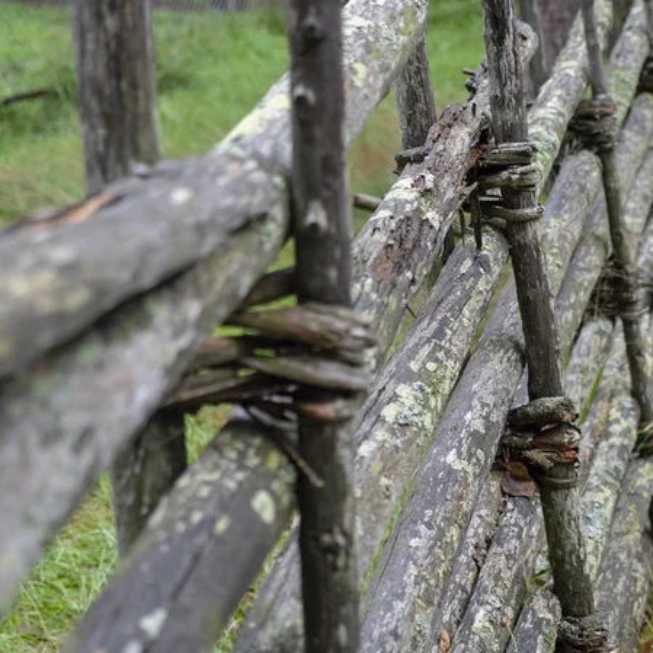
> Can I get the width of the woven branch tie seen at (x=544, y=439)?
12 cm
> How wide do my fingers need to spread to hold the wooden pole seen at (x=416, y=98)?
6 cm
